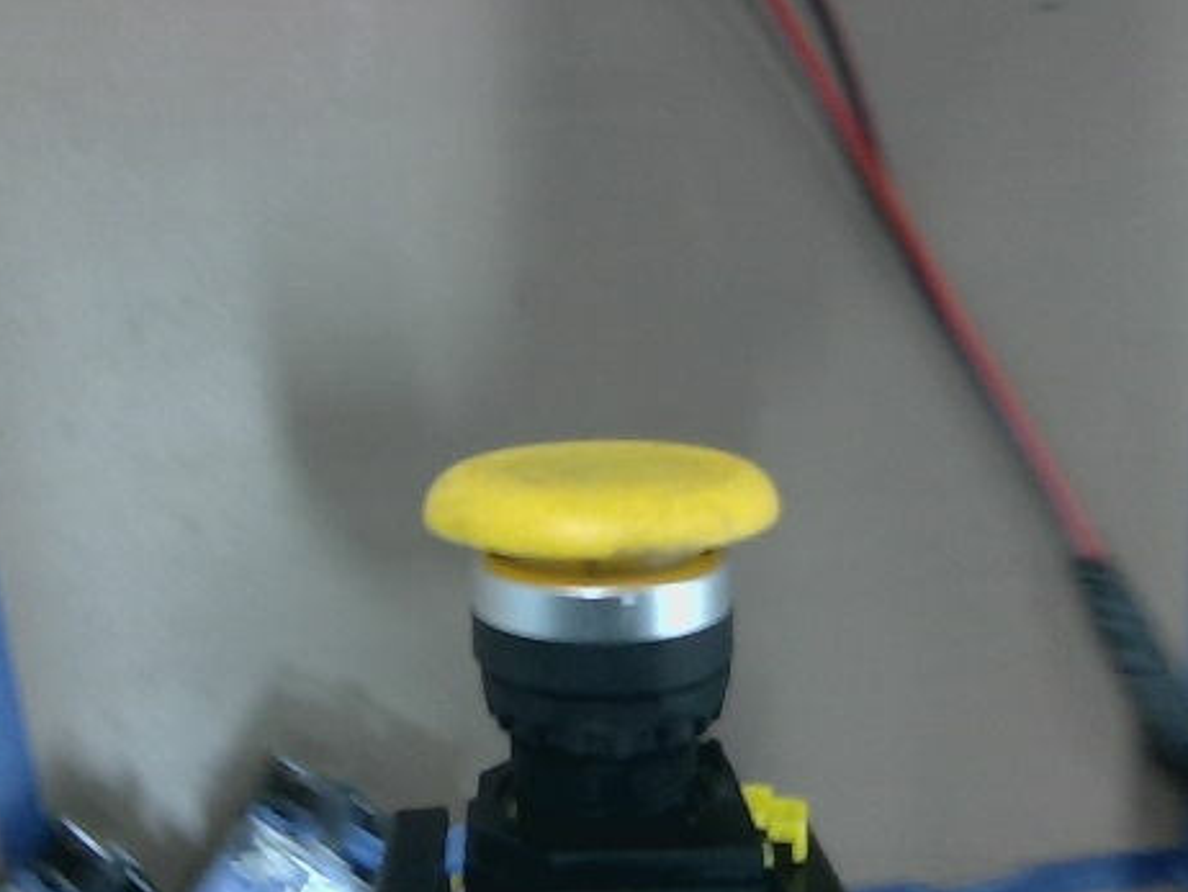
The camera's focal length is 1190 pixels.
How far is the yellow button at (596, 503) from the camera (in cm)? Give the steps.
Real size ~ 4.2 cm
Opposite edges: (425, 503), (777, 503)
Size in the image = 777 - 425 = 352 px
Distance = focal length * real size / size in the image = 1190 * 4.2 / 352 = 14.2 cm
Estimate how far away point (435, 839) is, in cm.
14.7
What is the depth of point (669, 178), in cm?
21.5
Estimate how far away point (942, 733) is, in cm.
24.4
